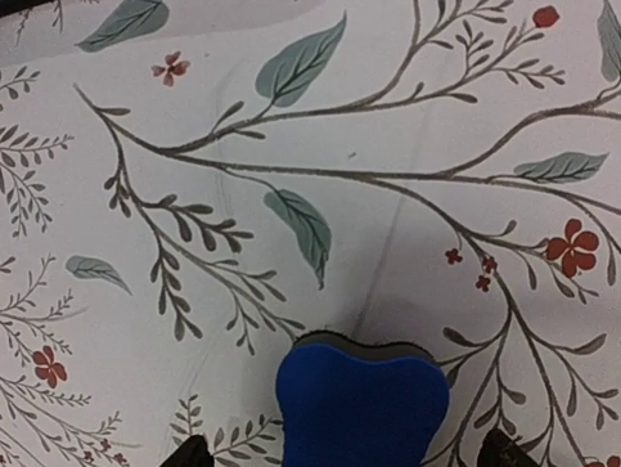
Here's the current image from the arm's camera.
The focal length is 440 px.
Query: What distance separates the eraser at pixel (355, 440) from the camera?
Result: 9.0 cm
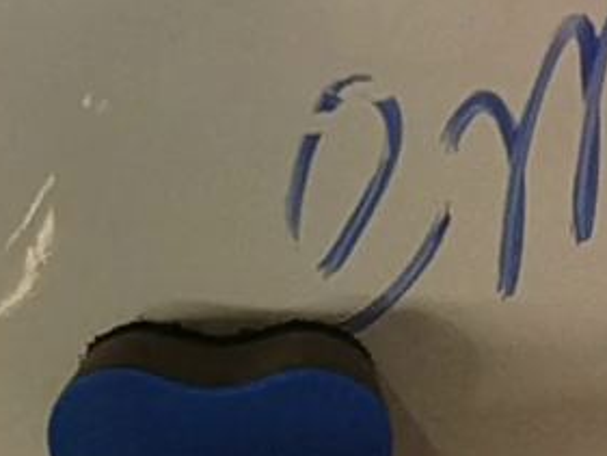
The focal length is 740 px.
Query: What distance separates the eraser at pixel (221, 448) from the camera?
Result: 7.7 cm
